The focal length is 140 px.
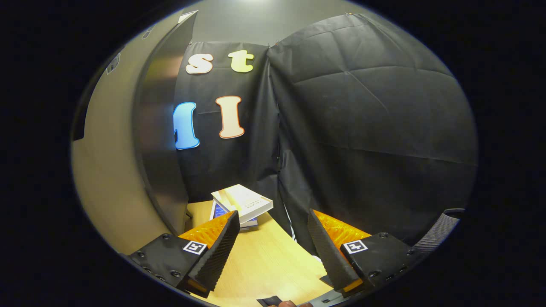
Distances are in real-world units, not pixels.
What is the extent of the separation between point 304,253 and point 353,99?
689mm

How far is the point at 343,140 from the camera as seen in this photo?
52.2cm

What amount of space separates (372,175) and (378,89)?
0.386 metres

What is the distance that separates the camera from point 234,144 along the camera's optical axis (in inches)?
33.38

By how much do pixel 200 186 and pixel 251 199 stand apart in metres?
0.388

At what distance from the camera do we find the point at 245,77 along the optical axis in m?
0.810

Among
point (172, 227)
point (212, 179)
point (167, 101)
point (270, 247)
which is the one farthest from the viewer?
point (212, 179)

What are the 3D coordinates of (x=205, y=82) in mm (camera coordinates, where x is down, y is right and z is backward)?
(-528, -427, -662)

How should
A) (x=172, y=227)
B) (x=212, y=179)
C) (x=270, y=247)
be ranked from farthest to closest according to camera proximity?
(x=212, y=179), (x=270, y=247), (x=172, y=227)

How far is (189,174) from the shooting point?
0.682 m

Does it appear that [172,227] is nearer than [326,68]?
Yes

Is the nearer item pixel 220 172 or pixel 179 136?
pixel 179 136

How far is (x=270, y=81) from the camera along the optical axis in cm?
88.1

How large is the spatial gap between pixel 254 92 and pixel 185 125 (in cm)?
54.3

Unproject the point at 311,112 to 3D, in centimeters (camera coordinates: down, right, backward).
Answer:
(-25.2, 19.2, -63.7)

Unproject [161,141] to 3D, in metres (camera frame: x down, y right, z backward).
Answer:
(-0.052, -0.338, -0.303)

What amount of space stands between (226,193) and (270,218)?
254mm

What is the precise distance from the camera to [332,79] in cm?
47.3

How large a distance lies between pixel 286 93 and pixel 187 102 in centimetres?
59.7

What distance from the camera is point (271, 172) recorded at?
38.41 inches

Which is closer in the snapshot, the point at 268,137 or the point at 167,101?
the point at 167,101

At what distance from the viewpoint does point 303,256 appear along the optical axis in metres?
0.346

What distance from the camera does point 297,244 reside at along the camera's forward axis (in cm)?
41.0
